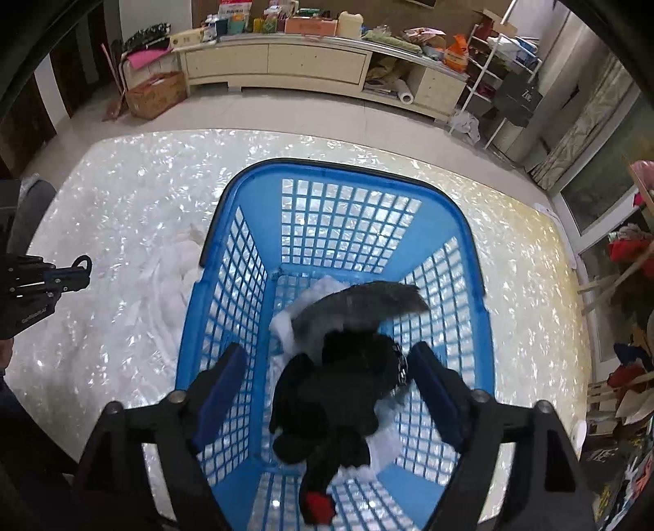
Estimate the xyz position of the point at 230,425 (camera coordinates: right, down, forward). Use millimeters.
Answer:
(-77, 115, 161)

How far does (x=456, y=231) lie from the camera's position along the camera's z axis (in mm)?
179

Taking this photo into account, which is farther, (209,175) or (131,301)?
(209,175)

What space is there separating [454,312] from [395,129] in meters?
1.371

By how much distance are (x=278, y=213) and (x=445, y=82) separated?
61.75 inches

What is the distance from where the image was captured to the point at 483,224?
37.0cm

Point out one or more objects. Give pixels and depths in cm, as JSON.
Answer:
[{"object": "blue basket", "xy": [352, 213], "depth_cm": 21.4}, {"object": "dark fuzzy garment", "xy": [352, 368], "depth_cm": 15.9}]

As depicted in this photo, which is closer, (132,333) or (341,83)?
(132,333)

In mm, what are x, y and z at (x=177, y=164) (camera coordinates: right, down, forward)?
(-254, -191, 334)

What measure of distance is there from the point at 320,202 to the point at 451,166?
4.229ft

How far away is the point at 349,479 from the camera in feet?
0.556

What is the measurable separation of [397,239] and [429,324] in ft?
0.285

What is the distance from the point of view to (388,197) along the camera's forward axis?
0.633 ft

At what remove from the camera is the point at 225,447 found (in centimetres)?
14.1

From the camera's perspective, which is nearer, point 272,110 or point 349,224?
point 349,224

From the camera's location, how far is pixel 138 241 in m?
0.270

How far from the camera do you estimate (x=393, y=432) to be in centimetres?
19.5

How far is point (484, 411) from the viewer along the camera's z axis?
0.199 ft
